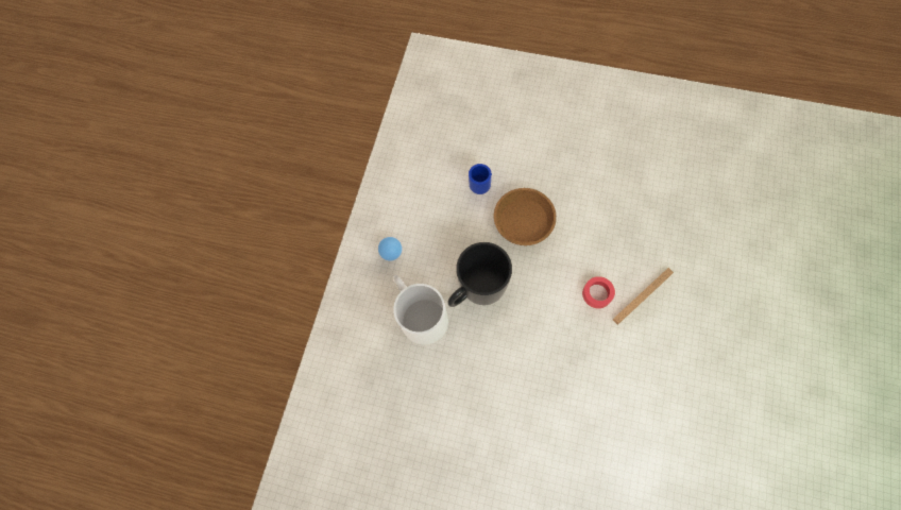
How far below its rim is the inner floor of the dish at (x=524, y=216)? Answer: Approximately 1.8 centimetres
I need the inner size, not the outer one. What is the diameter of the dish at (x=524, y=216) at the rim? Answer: Approximately 9.5 centimetres
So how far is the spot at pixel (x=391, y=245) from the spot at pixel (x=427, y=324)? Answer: Approximately 14.0 centimetres
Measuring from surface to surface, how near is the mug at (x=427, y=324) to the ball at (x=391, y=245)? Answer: Approximately 4.4 centimetres
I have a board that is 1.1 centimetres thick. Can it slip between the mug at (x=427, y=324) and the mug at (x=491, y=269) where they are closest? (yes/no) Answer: No
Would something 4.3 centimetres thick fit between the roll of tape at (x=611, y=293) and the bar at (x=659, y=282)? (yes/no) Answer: No
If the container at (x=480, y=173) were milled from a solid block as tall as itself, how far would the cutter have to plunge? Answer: Approximately 3.2 centimetres
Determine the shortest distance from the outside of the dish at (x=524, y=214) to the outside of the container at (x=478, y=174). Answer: Approximately 3.1 centimetres
